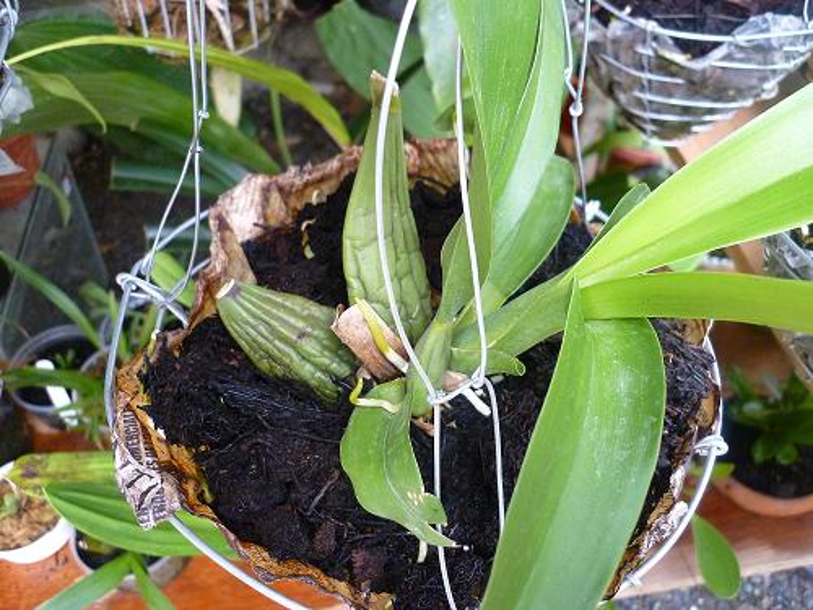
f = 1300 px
Q: What is the length of the plastic pot seen at <129, 583> at its widest or tallest, whichever is longer? A rough figure will do. Tell me briefly.
A: Probably 9 cm.
